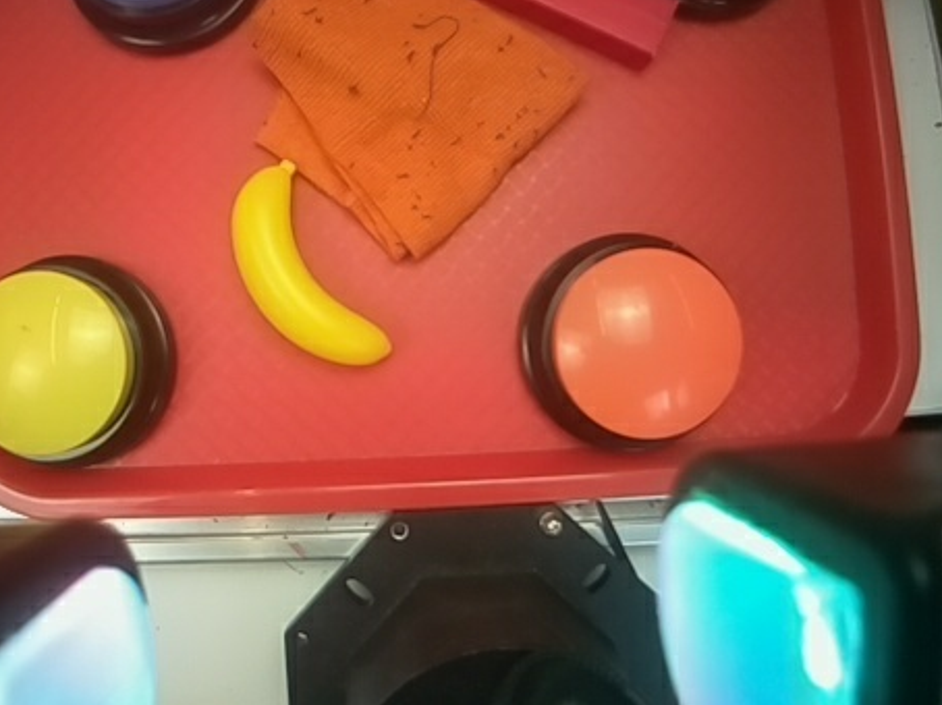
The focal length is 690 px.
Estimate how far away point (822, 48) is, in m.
0.290
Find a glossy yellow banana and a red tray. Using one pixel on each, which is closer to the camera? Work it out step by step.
Glossy yellow banana: pixel (276, 274), depth ≈ 25.6 cm
Red tray: pixel (779, 206), depth ≈ 28.7 cm
Depths: 25.6 < 28.7
Closer: glossy yellow banana
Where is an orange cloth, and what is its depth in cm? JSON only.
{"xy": [416, 90], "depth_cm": 25.7}
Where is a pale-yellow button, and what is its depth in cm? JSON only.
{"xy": [44, 357], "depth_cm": 24.4}
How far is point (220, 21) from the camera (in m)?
0.275
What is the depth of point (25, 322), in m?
0.244
